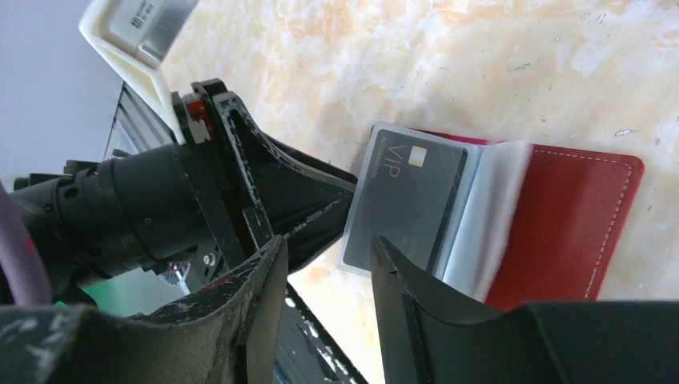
pixel (655, 201) z-depth: 156 millimeters.
pixel (326, 268) z-depth: 282 millimeters.
pixel (210, 168) z-depth: 161 millimeters.
pixel (114, 226) z-depth: 160 millimeters.
pixel (508, 204) z-depth: 186 millimeters.
pixel (482, 218) z-depth: 194 millimeters.
distance camera to pixel (484, 65): 207 millimeters.
